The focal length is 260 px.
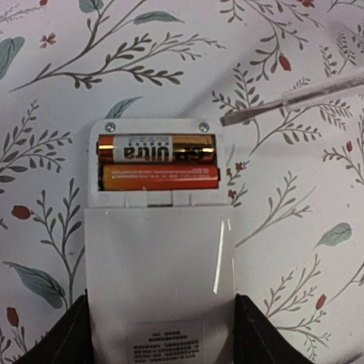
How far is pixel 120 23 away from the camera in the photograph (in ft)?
0.40

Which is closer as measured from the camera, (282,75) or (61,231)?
(61,231)

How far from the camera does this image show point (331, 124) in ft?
0.42

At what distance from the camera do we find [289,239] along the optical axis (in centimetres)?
11.3

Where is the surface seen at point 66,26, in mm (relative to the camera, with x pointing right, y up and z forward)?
(-63, 87, 117)

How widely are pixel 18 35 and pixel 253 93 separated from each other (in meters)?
0.14

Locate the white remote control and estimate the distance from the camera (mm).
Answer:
(158, 258), 86 mm

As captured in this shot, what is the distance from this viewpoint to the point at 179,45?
0.12 m

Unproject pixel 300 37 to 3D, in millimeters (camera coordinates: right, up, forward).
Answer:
(78, 92, 138)

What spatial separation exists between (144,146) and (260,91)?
0.07m

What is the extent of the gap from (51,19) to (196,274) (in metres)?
0.15

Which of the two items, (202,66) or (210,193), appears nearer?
(210,193)

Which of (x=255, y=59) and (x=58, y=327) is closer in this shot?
(x=58, y=327)

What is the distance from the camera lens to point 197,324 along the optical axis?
0.08 m

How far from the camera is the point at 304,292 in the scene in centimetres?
11.0

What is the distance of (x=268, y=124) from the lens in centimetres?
12.2

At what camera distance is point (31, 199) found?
10.0cm

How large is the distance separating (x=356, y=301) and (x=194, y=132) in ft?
0.42
